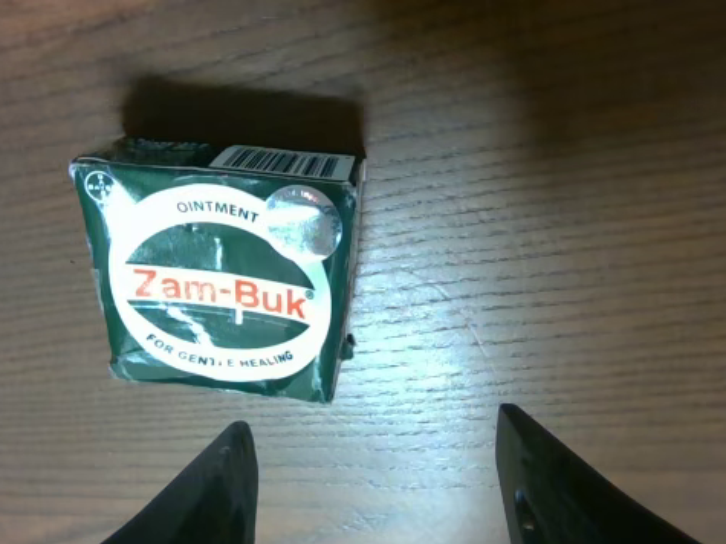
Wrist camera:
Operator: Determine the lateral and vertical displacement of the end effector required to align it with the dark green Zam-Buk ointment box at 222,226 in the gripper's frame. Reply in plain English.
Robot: The gripper should go 2.6 cm left and 4.0 cm up.
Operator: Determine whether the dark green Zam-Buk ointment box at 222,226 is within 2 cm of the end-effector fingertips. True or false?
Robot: False
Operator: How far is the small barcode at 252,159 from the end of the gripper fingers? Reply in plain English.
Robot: 6.4 cm away.
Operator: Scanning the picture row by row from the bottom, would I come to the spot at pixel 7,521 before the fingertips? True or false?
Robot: True.
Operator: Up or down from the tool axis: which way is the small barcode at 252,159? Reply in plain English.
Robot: For pointing at the small barcode at 252,159, the required vertical shift in the gripper's frame is up.
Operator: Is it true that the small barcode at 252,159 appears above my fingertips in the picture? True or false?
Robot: True.
